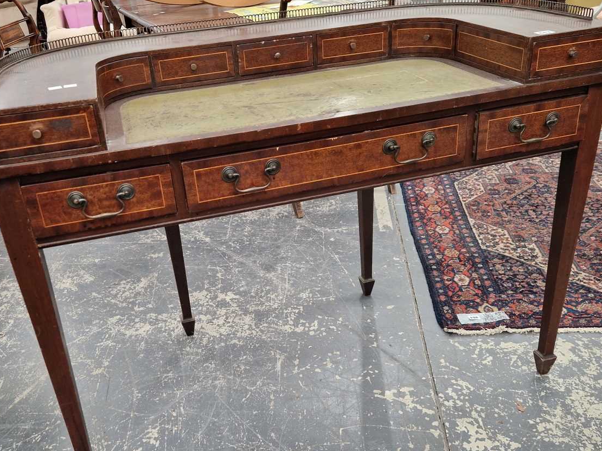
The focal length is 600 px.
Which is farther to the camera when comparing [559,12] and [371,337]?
[371,337]

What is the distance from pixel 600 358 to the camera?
2.08 meters

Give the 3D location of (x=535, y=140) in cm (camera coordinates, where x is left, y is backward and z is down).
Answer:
(-62, -162, -22)

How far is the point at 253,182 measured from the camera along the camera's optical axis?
140cm

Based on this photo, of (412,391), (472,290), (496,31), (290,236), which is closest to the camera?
(496,31)

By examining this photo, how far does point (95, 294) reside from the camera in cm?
260

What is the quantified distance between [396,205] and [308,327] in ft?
4.02

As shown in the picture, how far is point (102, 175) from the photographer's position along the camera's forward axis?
1.28 meters

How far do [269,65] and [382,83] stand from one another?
13.5 inches

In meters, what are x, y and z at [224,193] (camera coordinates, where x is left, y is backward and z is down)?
(0.18, -1.39, -0.07)

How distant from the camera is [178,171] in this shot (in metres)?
1.33

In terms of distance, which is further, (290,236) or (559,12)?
(290,236)

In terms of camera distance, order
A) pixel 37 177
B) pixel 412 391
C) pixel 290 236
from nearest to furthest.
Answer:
pixel 37 177
pixel 412 391
pixel 290 236

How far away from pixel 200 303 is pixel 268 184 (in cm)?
123

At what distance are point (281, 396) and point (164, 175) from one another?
97cm

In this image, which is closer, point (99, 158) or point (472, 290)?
point (99, 158)

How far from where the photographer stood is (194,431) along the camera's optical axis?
1853 millimetres

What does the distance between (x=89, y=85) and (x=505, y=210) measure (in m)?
2.42

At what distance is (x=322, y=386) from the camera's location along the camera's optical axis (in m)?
2.02

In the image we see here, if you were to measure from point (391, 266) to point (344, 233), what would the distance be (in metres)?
0.39

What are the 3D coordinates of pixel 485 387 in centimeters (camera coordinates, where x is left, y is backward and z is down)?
(-60, -198, 53)

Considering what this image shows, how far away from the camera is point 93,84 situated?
1.35 metres

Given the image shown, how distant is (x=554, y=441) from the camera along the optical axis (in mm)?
1763
